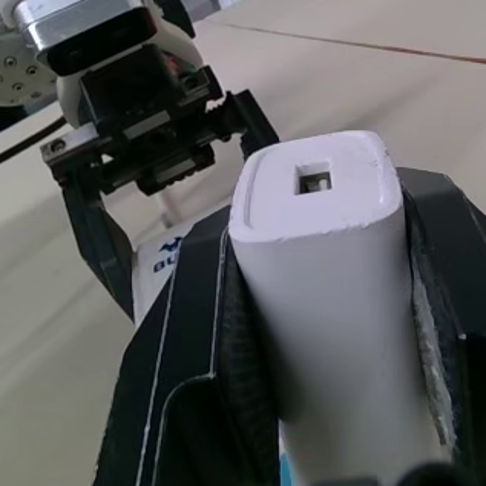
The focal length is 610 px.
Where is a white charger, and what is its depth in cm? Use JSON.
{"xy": [328, 302], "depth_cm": 7.3}
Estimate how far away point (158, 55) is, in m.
0.228
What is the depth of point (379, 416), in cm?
7.9
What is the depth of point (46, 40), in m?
0.187
